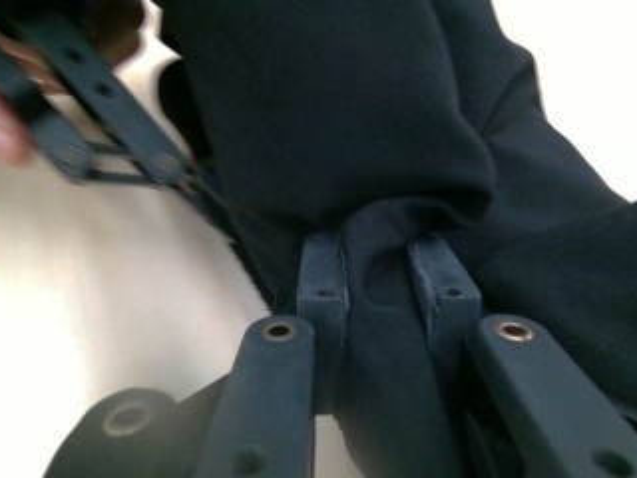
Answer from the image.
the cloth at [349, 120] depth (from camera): 9 centimeters
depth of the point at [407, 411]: 7 centimeters
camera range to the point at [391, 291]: 9 centimeters
